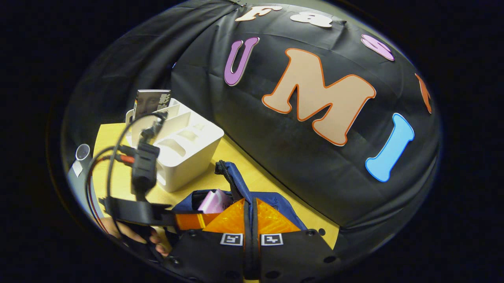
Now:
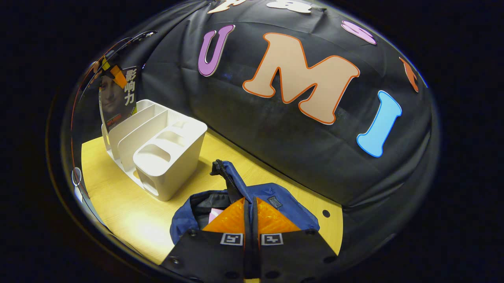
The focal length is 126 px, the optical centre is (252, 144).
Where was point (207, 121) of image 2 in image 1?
[225, 128]
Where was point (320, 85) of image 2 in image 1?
[335, 105]
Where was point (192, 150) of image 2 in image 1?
[206, 151]
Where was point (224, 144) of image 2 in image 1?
[238, 152]
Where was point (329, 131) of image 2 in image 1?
[339, 153]
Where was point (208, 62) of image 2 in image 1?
[233, 72]
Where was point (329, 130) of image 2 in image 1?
[339, 152]
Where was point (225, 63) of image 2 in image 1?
[249, 75]
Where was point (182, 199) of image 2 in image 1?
[186, 193]
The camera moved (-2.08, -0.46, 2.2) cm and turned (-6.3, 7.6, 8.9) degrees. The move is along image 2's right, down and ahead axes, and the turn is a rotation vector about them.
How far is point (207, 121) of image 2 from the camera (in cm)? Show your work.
Match in image 1: (225, 128)
Lens distortion: small
With the camera's turn undone = (225, 128) rotated by (6.3, -7.6, -8.9) degrees = (203, 119)
Parallax in x = 203 - 207 = -4 px, too small to triangulate
Depth ≈ 65.6 cm
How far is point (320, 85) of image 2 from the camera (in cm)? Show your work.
Match in image 1: (335, 105)
Lens distortion: too large to triangulate
Depth ≈ 32.7 cm
